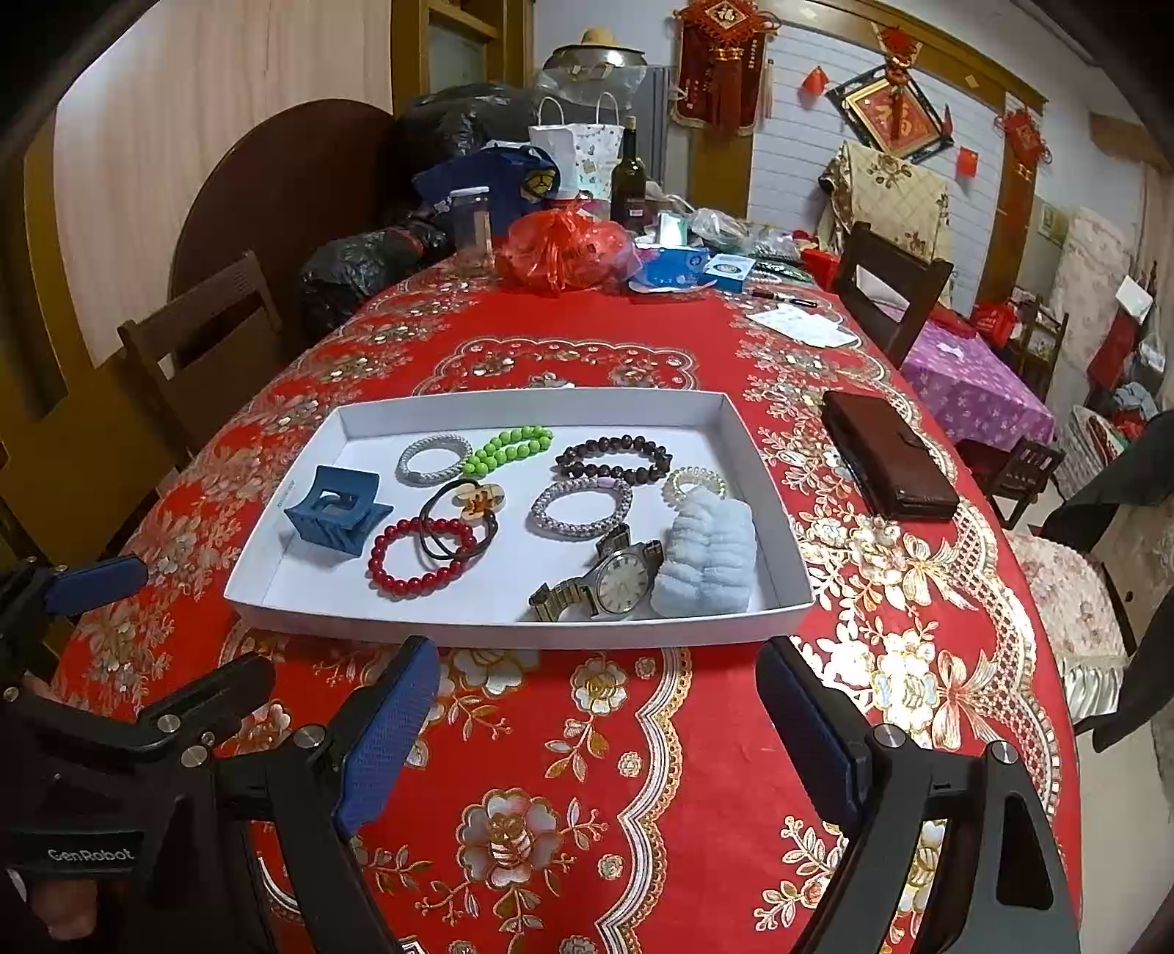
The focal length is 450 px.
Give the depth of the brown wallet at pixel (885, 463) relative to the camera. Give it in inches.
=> ~12.3 inches
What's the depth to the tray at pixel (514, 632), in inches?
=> ~8.3 inches
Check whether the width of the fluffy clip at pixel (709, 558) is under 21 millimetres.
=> No
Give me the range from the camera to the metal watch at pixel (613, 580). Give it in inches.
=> ~9.1 inches
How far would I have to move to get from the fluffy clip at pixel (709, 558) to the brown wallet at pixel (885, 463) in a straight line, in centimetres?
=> ~21.5 centimetres
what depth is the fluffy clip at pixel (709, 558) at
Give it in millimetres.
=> ~221 millimetres
